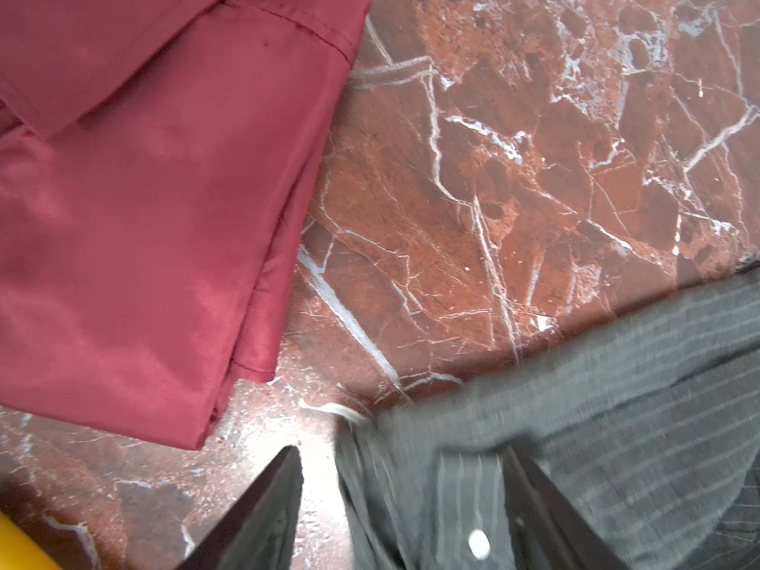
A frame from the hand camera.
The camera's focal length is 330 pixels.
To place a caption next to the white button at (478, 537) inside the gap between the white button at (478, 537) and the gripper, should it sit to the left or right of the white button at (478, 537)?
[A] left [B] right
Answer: [A] left
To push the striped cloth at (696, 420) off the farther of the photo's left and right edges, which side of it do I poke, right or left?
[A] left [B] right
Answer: [B] right
